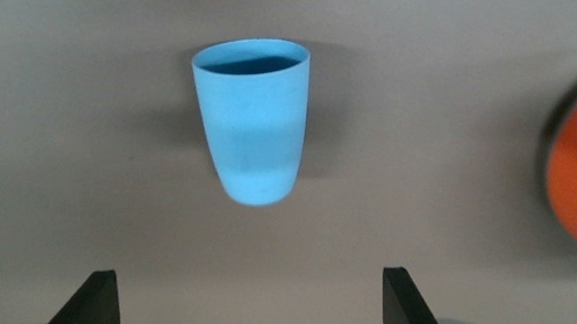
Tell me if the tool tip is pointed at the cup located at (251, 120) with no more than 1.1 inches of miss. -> no
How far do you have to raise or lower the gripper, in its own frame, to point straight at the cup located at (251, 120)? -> up: 1.7 inches
